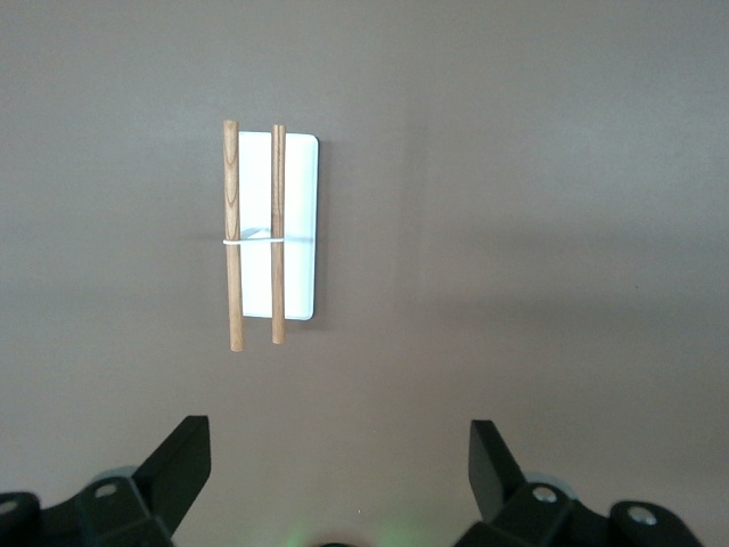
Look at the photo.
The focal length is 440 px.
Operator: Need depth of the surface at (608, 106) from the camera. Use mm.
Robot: 528 mm
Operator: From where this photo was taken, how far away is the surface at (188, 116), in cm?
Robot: 55.4 cm
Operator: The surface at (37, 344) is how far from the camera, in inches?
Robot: 24.8 in
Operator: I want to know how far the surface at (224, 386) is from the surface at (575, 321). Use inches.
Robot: 19.5 in
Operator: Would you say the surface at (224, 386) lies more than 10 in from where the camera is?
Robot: yes
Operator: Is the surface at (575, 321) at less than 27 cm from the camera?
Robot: no
